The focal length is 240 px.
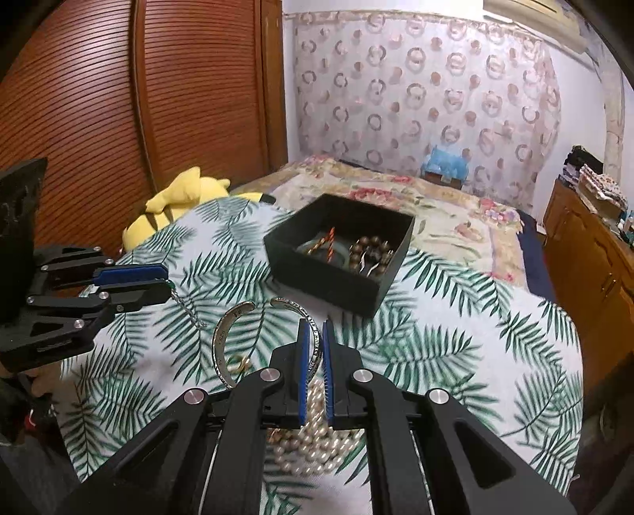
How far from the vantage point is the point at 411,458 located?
0.143 ft

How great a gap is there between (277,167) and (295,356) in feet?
4.986

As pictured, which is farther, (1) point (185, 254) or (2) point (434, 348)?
(1) point (185, 254)

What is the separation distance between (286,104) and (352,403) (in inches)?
97.89

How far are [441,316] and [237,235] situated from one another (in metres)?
0.300

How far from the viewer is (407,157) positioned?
1.791 m

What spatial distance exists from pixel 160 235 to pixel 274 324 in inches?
11.70

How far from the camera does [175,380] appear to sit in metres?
0.183

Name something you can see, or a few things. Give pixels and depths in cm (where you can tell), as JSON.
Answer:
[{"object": "black box", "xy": [337, 285], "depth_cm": 22.4}, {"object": "silver cuff bangle", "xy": [226, 345]}]

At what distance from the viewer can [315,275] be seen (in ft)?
0.762

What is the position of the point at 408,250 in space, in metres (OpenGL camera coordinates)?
(0.124, 0.023, -0.311)

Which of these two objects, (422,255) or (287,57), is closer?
(422,255)

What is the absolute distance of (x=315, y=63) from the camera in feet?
5.240

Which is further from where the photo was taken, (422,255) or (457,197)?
(457,197)

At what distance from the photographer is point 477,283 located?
25.7cm

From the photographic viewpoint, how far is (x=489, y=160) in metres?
1.408

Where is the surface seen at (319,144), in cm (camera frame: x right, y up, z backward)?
(4.0, 116.7, -211.0)

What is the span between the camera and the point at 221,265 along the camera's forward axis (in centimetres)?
30.4
